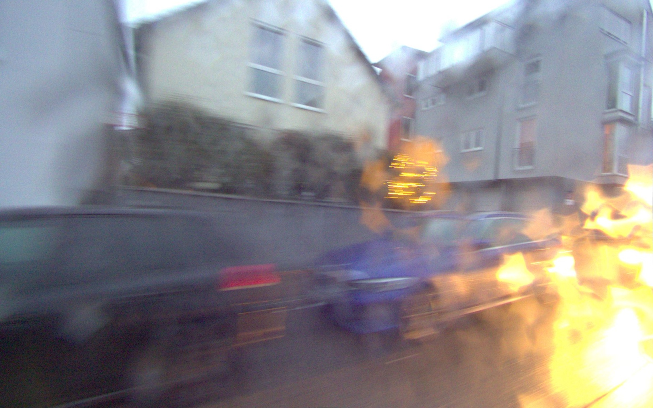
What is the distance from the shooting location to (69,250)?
7.27 feet

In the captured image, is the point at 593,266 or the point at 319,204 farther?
the point at 593,266

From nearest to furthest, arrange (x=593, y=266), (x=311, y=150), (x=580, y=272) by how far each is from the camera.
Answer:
(x=311, y=150), (x=580, y=272), (x=593, y=266)

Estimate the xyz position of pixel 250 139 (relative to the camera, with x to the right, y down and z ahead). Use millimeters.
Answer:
(-1442, -1180, 6188)

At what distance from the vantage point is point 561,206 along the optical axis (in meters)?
15.4

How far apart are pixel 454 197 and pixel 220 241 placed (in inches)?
816

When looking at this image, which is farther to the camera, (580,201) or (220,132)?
(580,201)

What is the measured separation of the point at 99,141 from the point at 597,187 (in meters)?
21.1

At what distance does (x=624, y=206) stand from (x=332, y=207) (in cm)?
1890

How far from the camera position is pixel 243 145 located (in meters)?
6.08

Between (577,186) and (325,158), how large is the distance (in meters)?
14.7

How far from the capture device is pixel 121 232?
7.76 ft

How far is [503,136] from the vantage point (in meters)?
17.4

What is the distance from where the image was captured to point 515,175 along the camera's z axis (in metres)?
16.7

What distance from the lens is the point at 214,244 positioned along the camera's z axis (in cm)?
269

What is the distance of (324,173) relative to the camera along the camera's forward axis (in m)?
6.95

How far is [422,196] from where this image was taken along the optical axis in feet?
28.8

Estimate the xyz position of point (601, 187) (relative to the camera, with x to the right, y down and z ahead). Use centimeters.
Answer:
(1373, -91, 1688)

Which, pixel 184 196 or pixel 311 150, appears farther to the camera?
pixel 311 150

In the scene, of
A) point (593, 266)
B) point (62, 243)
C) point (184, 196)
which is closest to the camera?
point (62, 243)

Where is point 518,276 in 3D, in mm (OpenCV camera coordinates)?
(2670, 950, 4722)

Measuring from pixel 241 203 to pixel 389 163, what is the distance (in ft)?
11.9

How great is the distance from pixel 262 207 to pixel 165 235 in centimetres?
376
